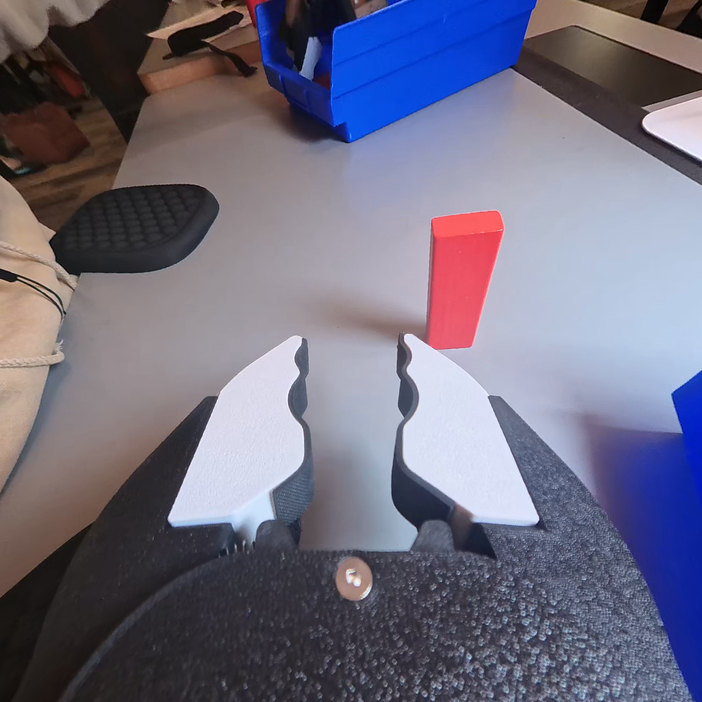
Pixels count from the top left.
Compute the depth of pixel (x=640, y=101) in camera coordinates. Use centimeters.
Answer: 33.4 cm.
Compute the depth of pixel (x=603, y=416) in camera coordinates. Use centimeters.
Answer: 17.2 cm.
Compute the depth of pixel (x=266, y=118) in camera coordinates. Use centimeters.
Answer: 47.5 cm.
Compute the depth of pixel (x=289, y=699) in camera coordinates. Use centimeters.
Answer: 3.7 cm.
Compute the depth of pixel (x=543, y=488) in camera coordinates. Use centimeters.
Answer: 6.6 cm.
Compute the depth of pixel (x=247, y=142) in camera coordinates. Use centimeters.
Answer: 44.1 cm.
